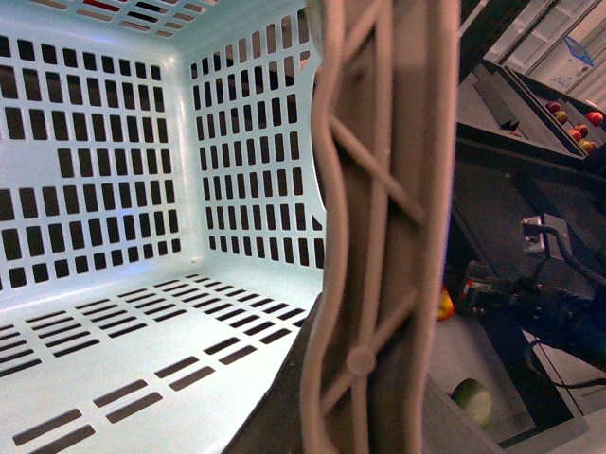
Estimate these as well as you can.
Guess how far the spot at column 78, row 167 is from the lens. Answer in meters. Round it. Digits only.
0.28
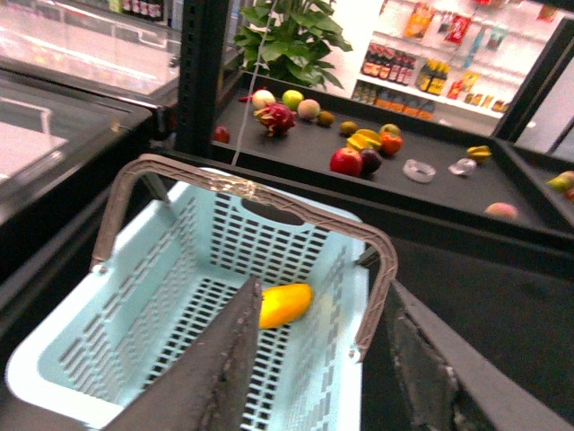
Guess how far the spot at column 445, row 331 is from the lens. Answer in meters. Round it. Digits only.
0.08
